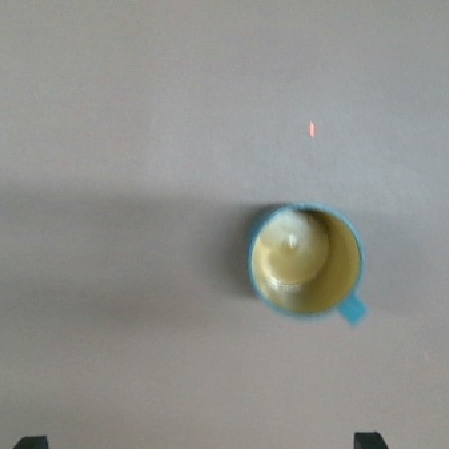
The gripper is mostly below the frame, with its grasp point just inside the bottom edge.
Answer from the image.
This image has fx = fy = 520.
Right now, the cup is 0.298 metres from the gripper tips.
